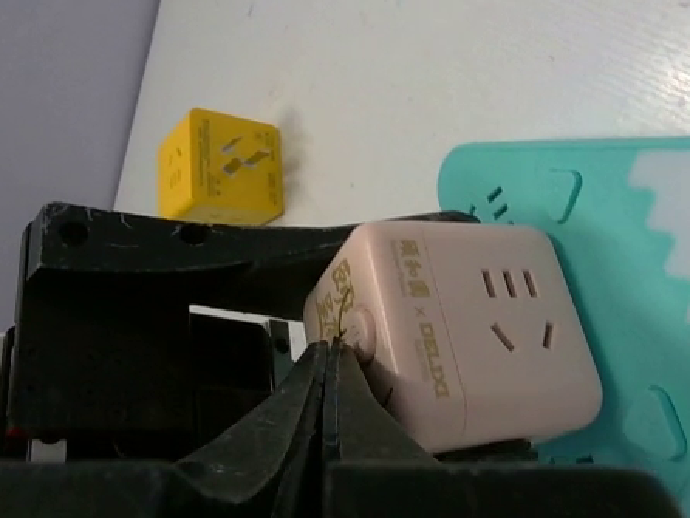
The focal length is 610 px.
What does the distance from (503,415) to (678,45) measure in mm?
129

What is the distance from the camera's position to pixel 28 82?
60.5cm

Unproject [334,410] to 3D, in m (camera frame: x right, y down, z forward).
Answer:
(-0.002, 0.025, 0.098)

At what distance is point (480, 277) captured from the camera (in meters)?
0.149

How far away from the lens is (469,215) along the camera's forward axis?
0.186m

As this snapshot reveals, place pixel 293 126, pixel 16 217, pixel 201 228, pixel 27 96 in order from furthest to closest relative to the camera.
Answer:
1. pixel 16 217
2. pixel 27 96
3. pixel 293 126
4. pixel 201 228

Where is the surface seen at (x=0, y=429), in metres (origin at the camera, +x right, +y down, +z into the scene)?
(-0.090, 0.045, 0.158)

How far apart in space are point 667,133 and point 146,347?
168 millimetres

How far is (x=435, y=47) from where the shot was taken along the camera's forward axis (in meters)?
0.274

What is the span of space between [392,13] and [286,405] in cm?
25.0

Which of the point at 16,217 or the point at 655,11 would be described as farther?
the point at 16,217

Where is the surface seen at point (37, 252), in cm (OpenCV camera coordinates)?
(-8.0, -0.2, 15.9)

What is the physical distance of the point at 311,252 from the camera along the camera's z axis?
171 mm

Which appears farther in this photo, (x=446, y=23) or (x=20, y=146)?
(x=20, y=146)

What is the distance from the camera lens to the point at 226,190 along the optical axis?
0.354 metres

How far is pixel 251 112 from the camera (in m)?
0.423

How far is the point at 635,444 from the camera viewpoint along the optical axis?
14.0 cm

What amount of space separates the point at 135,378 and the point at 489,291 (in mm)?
99

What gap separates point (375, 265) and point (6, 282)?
68.1 centimetres

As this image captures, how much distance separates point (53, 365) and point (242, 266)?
2.18 inches

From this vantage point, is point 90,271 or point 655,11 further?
point 655,11

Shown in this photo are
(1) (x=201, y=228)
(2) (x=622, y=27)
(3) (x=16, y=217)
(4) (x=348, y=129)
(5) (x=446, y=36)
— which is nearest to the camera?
(1) (x=201, y=228)

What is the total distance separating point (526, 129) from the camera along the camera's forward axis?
22.8 cm
